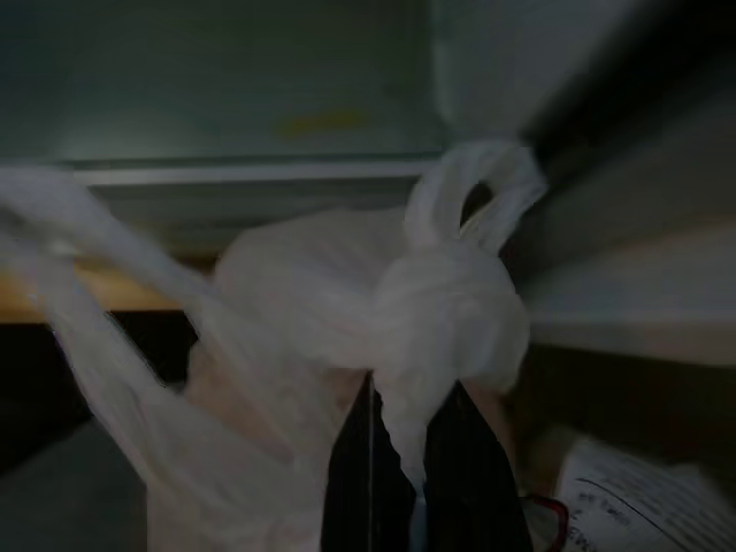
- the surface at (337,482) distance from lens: 7.0 cm
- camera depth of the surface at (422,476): 7.5 cm
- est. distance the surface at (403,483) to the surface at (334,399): 4.1 cm
